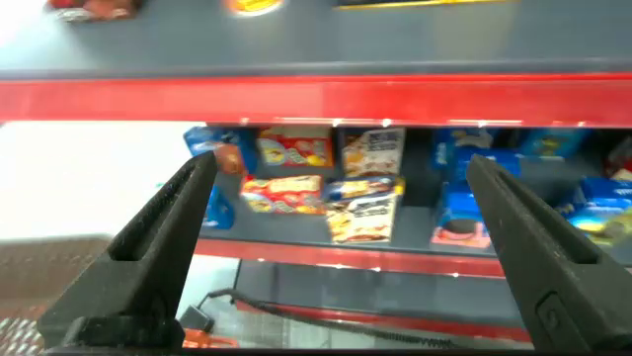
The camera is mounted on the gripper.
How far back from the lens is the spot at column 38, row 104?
30.9 cm

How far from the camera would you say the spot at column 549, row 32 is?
24.8 cm

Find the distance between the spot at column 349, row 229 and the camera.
54.6 cm

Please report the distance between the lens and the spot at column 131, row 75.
28.3 cm

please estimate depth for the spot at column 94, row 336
6.2 cm

